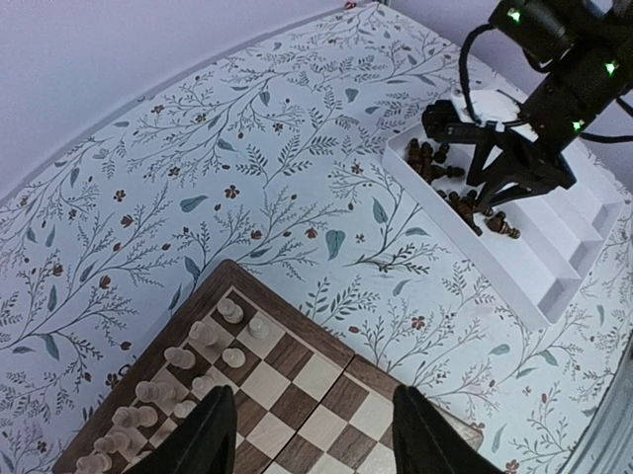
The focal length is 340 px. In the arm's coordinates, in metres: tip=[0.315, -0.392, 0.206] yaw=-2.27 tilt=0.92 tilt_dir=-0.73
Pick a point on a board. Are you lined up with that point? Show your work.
Board: pixel (315, 409)
Going straight down, the gripper lands at: (305, 396)
Error right in the image ≈ 0.007 m
Error up in the image ≈ -0.011 m
Image right, in the arm's axes = (cos(yaw), sin(yaw)) = (cos(-2.27), sin(-2.27)) = (-0.644, -0.765)
Image up, in the arm's axes = (-sin(yaw), cos(yaw)) = (0.765, -0.644)
Move = error right × image right + error up × image up = 0.007 × (-0.644, -0.765) + (-0.011) × (0.765, -0.644) = (-0.013, 0.002) m
Target = tip + move = (0.315, -0.392) + (-0.013, 0.002) = (0.302, -0.390) m
Distance to move = √((-0.013)² + 0.002²) = 0.013 m
Lined up (within 0.02 m)? 0.013 < 0.02, so yes
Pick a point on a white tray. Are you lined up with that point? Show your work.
White tray: pixel (537, 272)
Going straight down, the gripper lands at: (305, 396)
Error right in the image ≈ 0.260 m
Error up in the image ≈ 0.112 m
Image right, in the arm's axes = (cos(yaw), sin(yaw)) = (cos(-2.27), sin(-2.27)) = (-0.644, -0.765)
Image up, in the arm's axes = (-sin(yaw), cos(yaw)) = (0.765, -0.644)
Move = error right × image right + error up × image up = 0.260 × (-0.644, -0.765) + 0.112 × (0.765, -0.644) = (-0.082, -0.271) m
Target = tip + move = (0.315, -0.392) + (-0.082, -0.271) = (0.233, -0.663) m
Distance to move = √((-0.082)² + (-0.271)²) = 0.283 m
Lined up (within 0.02 m)? 0.283 ≥ 0.02, so no
